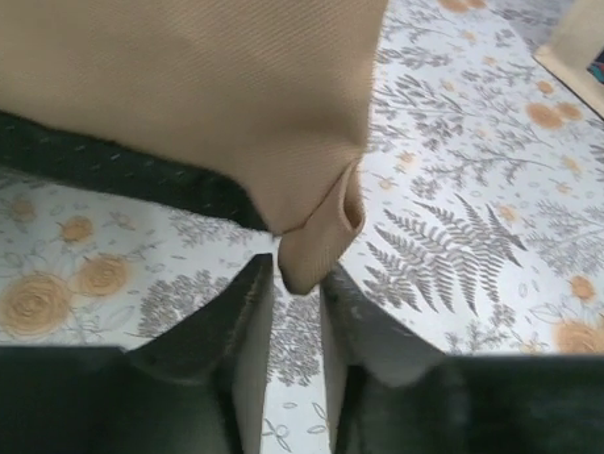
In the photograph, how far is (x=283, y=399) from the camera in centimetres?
29.9

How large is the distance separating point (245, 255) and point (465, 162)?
228mm

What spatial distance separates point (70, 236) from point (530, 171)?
39.2cm

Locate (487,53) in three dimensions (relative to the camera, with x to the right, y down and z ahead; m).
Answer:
(0.214, -0.200, 0.580)

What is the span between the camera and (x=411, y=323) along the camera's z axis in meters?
0.095

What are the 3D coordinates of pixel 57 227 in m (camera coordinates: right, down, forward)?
(-0.158, 0.000, 0.329)

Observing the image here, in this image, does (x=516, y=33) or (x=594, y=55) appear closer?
(x=594, y=55)

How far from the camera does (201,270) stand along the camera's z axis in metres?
0.335

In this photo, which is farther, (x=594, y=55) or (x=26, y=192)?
(x=594, y=55)

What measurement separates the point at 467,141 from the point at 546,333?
0.623 ft

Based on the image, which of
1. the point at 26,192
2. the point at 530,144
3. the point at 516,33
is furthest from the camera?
the point at 516,33

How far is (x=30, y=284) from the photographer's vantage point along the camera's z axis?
304 millimetres

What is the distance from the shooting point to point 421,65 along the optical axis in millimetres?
533

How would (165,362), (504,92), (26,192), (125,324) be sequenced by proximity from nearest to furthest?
(165,362) < (125,324) < (26,192) < (504,92)

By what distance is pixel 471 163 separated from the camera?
45.9cm

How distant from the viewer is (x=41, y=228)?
32.6 cm

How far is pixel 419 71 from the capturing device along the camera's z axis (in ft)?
1.722

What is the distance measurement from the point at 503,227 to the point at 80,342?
32.4cm

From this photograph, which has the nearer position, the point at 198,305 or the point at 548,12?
the point at 198,305

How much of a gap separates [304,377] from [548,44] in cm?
50.2

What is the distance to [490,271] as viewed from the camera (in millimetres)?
390

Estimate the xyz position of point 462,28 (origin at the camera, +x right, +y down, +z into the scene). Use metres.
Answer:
(0.192, -0.238, 0.600)

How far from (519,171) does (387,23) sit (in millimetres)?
230
